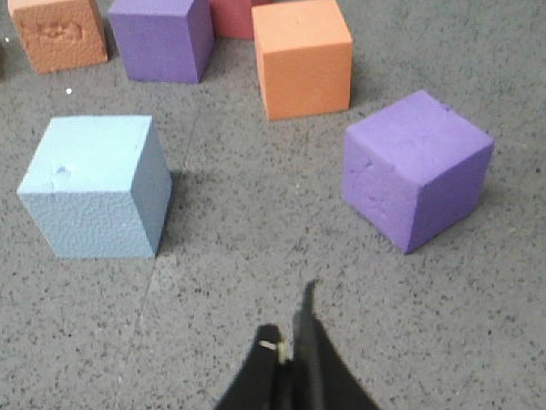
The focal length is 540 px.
Does reaching the purple cube near (415, 159) mean moving the hand left or right? right
Relative to my fingertips, how far to the side is the block near (96, 184)? Give it in cm. left 10.0
How much distance separates the camera from the purple cube near (415, 159)? Give it in cm. 28.5
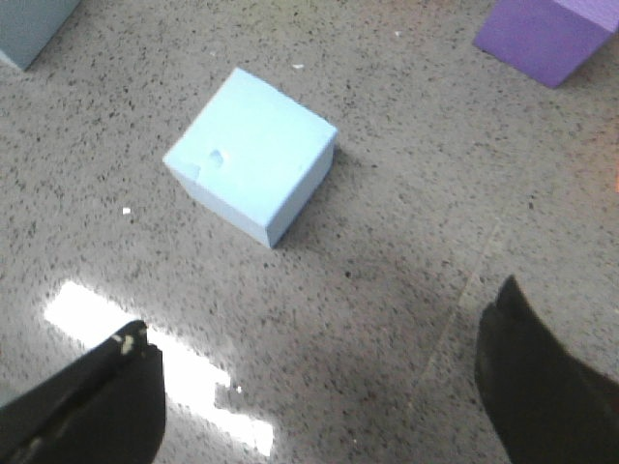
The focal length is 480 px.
Does reaching the block near (545, 38) mean moving the hand left or right? right
How much distance separates the camera from the block near (545, 38)? Give it in cm. 27.3
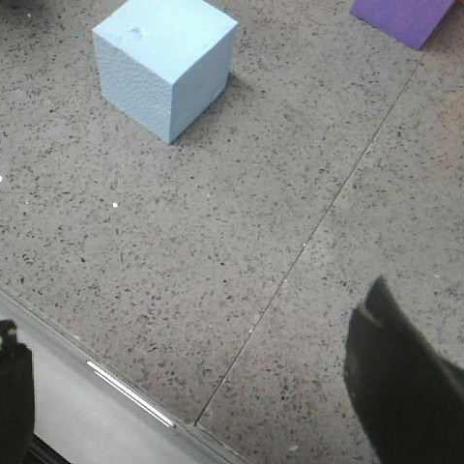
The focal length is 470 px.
Does reaching the block near (162, 50) mean moving the hand left or right? left
How much distance separates the camera from the block near (162, 50)? Give it in cm. 26.5
